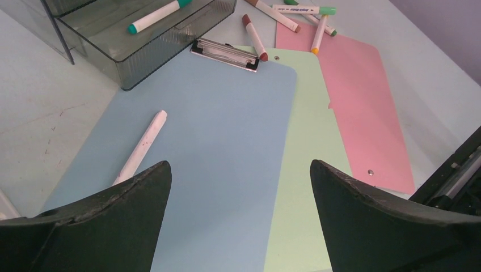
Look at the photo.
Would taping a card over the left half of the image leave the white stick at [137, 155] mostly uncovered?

No.

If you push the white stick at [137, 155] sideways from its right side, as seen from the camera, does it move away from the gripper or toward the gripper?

Away from the gripper.

